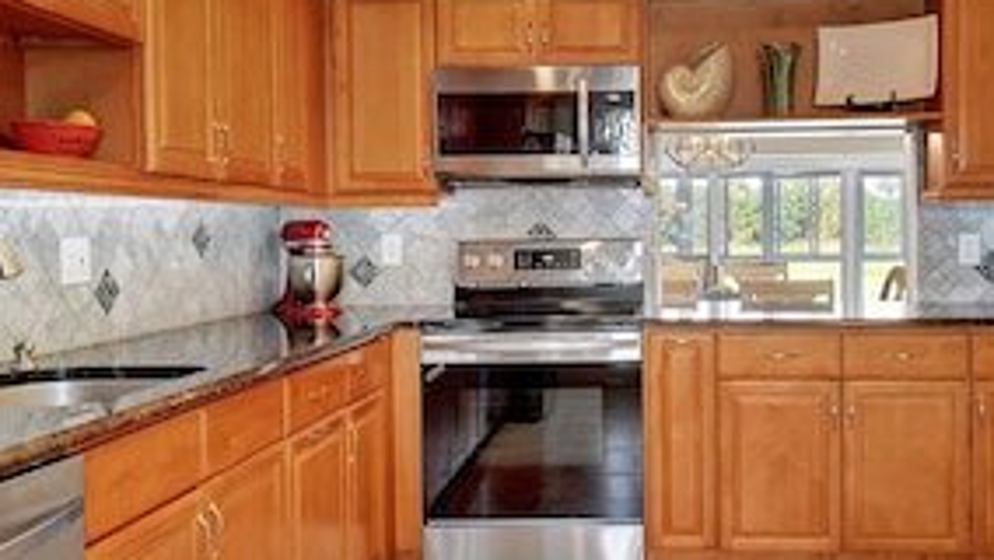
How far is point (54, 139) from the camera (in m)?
2.242
